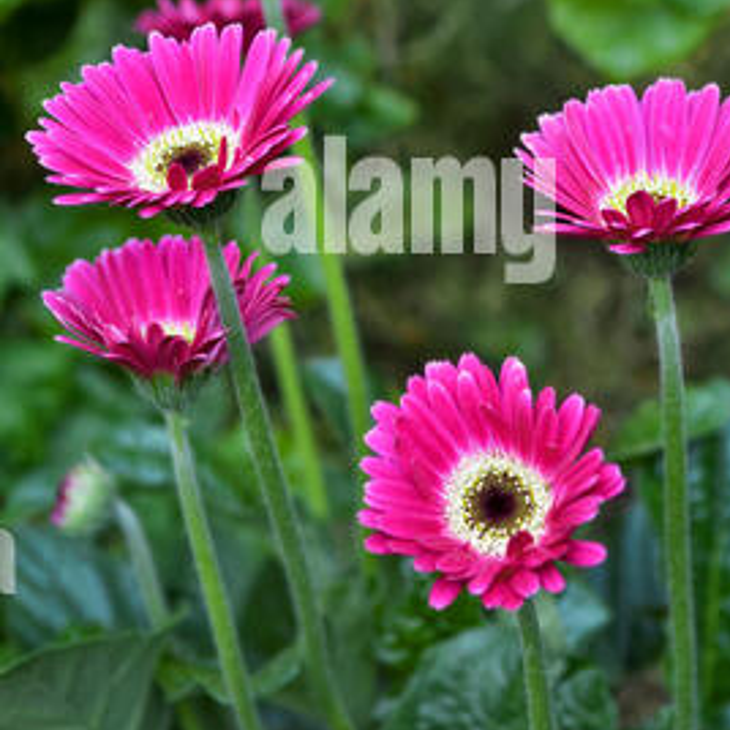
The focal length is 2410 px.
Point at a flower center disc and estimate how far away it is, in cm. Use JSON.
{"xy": [497, 502], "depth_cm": 70.7}
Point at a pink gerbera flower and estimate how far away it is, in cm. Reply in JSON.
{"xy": [175, 121], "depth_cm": 72.8}
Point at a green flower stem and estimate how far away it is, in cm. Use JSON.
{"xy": [281, 513], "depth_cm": 75.9}
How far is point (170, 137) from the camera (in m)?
0.727
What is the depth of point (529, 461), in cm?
70.8
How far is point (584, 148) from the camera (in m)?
0.725
